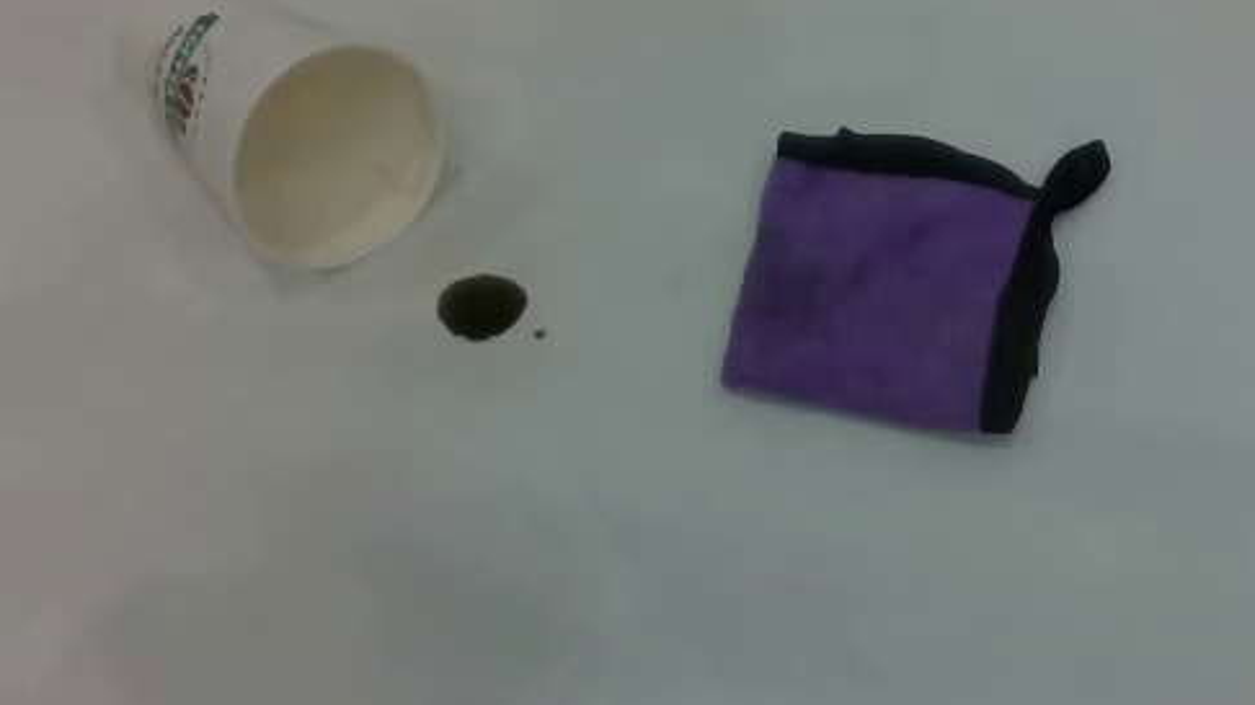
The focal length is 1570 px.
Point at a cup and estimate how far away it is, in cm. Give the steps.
Position in the image: (306, 127)
Edge pixels: (193, 176), (363, 44)
Apparent size = √((363 - 193)² + (176 - 44)²) = 215 px
True size ≈ 7.8 cm
Distance = focal length × true size / apparent size = 1570 × 7.8 / 215 = 57.0 cm
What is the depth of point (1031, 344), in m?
0.566
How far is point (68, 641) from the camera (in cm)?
53.2
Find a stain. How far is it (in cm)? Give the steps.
Position in the image: (479, 306)
Edge pixels: (437, 307), (525, 307)
Apparent size = 525 - 437 = 88 px
True size ≈ 3.4 cm
Distance = focal length × true size / apparent size = 1570 × 3.4 / 88 = 60.7 cm
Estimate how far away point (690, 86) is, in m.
0.654
